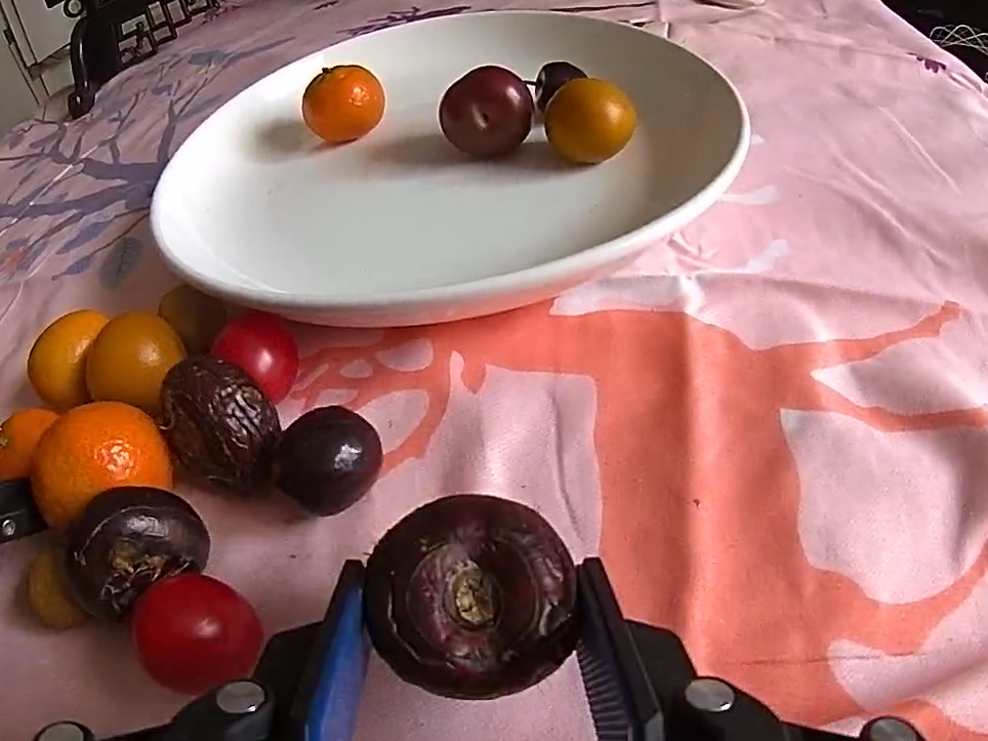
If this photo were rotated 180 degrees, which would then sit nearer the top edge, the dark plum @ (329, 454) or the red fruit @ (198, 639)?

the red fruit

In a mirrored copy of this image, which would be further left, the dark purple wrinkled fruit @ (471, 583) or the red fruit @ (198, 639)?

the dark purple wrinkled fruit

Reading this photo left to right like a line of text, which comes first, the dark purple wrinkled fruit @ (471, 583) or the red fruit @ (198, 639)?

the red fruit

